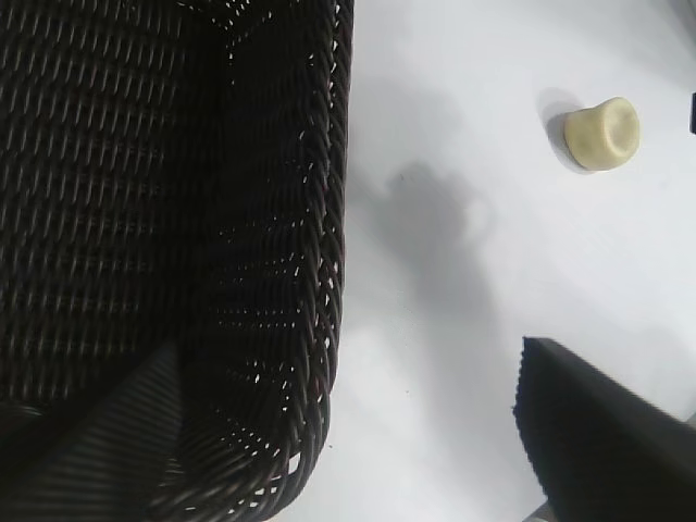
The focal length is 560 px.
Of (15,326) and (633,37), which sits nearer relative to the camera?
(15,326)

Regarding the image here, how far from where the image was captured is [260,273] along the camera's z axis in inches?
11.76

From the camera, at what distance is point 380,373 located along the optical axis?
42.5 cm

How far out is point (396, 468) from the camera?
41.4 cm

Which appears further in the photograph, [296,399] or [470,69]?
[470,69]

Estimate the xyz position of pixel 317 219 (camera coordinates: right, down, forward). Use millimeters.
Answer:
(-18, -14, 275)

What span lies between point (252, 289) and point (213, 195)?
0.228ft

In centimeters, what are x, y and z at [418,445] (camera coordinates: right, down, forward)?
(4.8, 15.0, 42.8)

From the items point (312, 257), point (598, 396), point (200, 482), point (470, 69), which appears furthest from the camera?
point (470, 69)

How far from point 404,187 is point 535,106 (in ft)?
0.68

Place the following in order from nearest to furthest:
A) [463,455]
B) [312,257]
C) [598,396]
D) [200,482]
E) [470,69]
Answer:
[598,396]
[200,482]
[312,257]
[463,455]
[470,69]

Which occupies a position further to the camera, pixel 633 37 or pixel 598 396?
pixel 633 37

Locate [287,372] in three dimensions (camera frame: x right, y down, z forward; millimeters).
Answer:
(-31, 58, 263)

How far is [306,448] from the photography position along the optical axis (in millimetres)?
245

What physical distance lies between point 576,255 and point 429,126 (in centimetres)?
20.3

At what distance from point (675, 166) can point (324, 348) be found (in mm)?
607

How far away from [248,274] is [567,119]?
440mm

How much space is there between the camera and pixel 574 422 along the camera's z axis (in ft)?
0.33

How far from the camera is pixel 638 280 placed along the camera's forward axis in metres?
0.60

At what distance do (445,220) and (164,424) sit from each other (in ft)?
1.32

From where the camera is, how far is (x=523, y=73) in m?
0.59

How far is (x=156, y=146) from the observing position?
0.33 metres

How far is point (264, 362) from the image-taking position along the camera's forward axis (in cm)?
27.9
